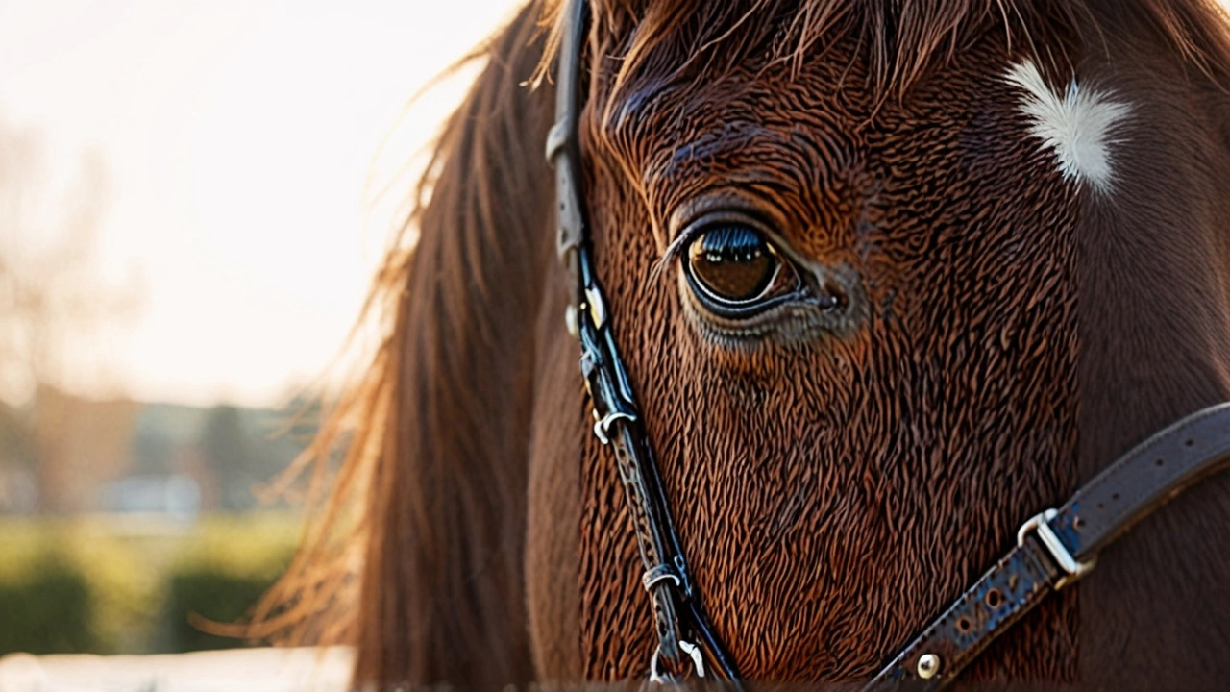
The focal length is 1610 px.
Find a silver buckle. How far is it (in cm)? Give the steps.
Location: (1055, 547)
Edge pixels: (1028, 519), (1081, 577)
Apparent size = sqrt((1081 - 1028)**2 + (577 - 519)**2) = 79 px
True size ~ 3.0 cm
Depth = focal length * true size / apparent size = 1610 * 3.0 / 79 = 61.1 cm
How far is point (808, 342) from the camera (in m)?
0.67
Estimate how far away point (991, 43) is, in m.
0.67
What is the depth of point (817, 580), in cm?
66.2
